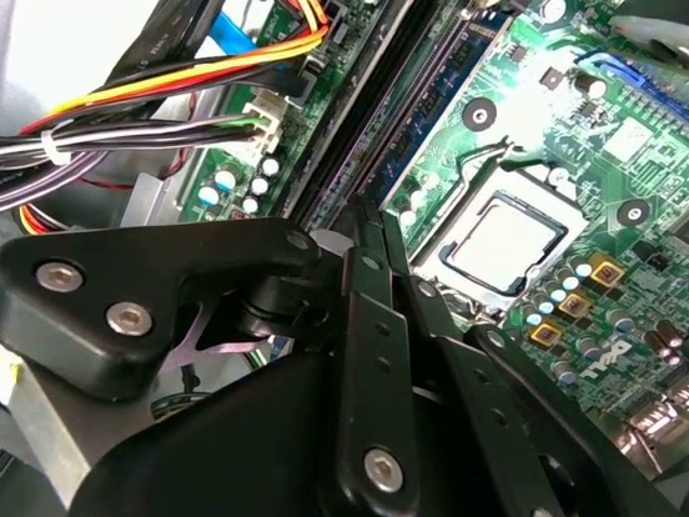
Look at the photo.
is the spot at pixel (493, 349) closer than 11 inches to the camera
yep
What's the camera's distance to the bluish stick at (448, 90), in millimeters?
172 millimeters
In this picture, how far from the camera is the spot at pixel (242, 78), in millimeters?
133 millimeters
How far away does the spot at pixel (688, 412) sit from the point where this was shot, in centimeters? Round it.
24 centimeters
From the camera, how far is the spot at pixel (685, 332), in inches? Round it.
9 inches
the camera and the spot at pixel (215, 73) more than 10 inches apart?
nope
